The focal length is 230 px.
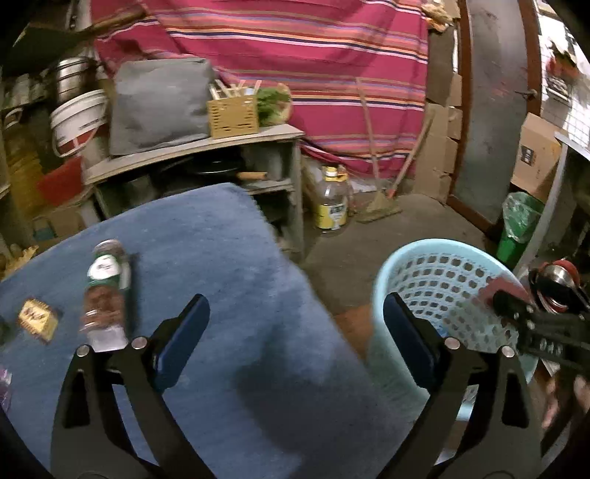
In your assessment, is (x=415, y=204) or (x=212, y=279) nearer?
(x=212, y=279)

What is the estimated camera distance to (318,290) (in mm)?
879

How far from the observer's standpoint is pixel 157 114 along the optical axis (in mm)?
585

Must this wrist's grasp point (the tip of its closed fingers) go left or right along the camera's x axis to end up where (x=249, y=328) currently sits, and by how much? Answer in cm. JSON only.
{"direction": "left", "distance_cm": 4.1}

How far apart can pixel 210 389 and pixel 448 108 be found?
1.745 meters

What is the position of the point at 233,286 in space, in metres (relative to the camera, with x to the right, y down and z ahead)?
(-0.066, 0.055, 0.234)

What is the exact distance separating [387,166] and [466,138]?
24.08 inches

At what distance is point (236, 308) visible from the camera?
0.688 ft

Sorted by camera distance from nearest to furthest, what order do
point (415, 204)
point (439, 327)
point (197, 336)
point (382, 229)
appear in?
point (197, 336)
point (439, 327)
point (382, 229)
point (415, 204)

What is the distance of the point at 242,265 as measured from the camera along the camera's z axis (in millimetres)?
259

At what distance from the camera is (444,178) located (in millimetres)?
1326

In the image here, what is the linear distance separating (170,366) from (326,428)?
12.1 cm

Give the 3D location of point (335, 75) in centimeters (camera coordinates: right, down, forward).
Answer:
(21.3, -83.4, 96.5)

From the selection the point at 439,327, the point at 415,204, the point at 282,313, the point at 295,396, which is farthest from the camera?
the point at 415,204

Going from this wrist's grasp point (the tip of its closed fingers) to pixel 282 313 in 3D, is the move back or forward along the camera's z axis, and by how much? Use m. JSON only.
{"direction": "forward", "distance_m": 0.073}

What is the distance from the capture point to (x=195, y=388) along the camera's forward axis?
0.142m

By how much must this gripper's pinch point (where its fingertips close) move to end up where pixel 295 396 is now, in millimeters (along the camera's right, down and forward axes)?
(1, 84, 7)

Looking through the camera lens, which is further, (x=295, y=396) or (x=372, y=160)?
(x=372, y=160)

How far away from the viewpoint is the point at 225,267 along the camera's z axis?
25.7 cm

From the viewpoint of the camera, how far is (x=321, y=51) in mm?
850

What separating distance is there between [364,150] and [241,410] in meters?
1.343

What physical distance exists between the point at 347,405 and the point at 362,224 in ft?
3.793

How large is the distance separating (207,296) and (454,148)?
5.346ft

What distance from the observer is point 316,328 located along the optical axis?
19.0 cm

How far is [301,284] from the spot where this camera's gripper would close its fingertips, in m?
0.117

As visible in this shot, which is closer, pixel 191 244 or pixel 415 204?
pixel 191 244

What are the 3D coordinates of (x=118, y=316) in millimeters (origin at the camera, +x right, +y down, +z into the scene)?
(-177, 82, 167)
